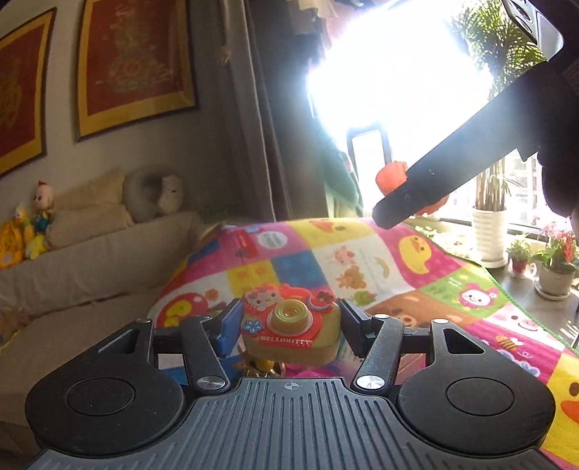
Which one is closer up, the surface at x=111, y=211 or the surface at x=158, y=313? Format: JSON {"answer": "surface at x=158, y=313"}
Camera distance of the surface at x=110, y=242 (cm)? Format: JSON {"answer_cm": 100.7}
the depth at the surface at x=157, y=223 (cm)? Format: JSON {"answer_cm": 110.5}
What distance separates the surface at x=163, y=88 from the camera (cm)? Format: JSON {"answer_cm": 113.8}
Quick one: depth of the surface at x=161, y=39 (cm)? Format: JSON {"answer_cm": 105.7}
